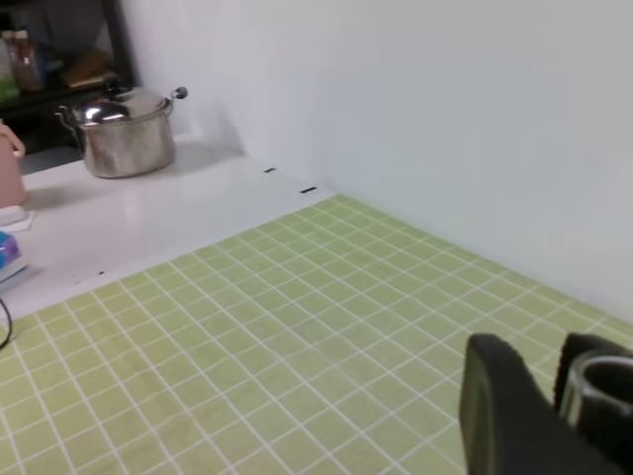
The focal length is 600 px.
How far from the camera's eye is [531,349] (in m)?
0.668

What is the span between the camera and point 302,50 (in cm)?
106.0

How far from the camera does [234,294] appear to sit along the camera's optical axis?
82.6 cm

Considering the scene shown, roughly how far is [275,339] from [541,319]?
317mm

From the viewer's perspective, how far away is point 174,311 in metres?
0.801

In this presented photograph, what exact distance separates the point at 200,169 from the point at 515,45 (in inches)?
30.84

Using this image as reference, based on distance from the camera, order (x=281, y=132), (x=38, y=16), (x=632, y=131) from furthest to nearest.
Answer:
(x=38, y=16) > (x=281, y=132) > (x=632, y=131)

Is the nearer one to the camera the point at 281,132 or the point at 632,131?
the point at 632,131

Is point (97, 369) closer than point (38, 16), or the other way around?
point (97, 369)

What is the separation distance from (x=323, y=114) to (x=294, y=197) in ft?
0.551

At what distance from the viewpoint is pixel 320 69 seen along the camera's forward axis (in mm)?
1034

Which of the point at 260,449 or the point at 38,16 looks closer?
the point at 260,449

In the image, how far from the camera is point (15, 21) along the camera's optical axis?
183.8 centimetres

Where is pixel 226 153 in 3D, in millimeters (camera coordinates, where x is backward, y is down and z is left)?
(-1402, -234, 187)

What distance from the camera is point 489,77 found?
0.744m

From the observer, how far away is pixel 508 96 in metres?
0.731

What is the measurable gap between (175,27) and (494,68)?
38.21 inches

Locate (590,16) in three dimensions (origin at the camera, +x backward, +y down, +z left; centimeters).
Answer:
(-61.2, -24.0, -28.8)

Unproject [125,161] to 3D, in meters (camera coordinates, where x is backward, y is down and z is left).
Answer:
(-1.308, -0.200, 0.392)

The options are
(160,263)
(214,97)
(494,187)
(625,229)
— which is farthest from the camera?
(214,97)

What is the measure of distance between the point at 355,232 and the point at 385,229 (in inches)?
1.86

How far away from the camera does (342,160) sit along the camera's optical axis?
1.071 meters

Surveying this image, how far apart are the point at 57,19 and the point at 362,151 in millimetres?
1419
